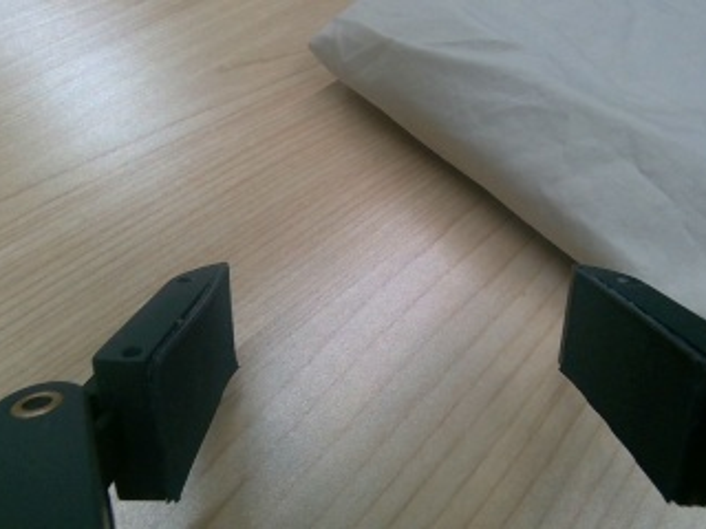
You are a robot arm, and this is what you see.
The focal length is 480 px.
Q1. Distance of the cloth at x=616, y=122 from the lens?
A1. It's about 11.2 centimeters away.

Q2. Give the depth of the spot at pixel x=446, y=298 relative to the camera.
A2. Its depth is about 12.3 centimeters.

Q3. Work out which of the spot at pixel x=550, y=40 and the spot at pixel x=442, y=424 is closer to the camera.
A3. The spot at pixel x=442, y=424, I think.

Q4. how far the cloth at x=616, y=122 from the spot at pixel x=442, y=424
A4. It comes to 8.1 centimeters.

Q5. How far would I have to move to get from the spot at pixel x=464, y=40 to the spot at pixel x=550, y=40 in a straight line?
A5. Approximately 2.7 centimeters.

Q6. How far back from the lens is the spot at pixel x=592, y=206?
A6. Depth: 11.2 centimeters.

Q7. What is the distance between the camera and the spot at pixel x=625, y=349?
A7. About 7.5 centimeters.

Q8. If you stretched a string from the spot at pixel x=592, y=206 straight to the spot at pixel x=625, y=349, how long would it be?
A8. Roughly 4.8 centimeters in a straight line.

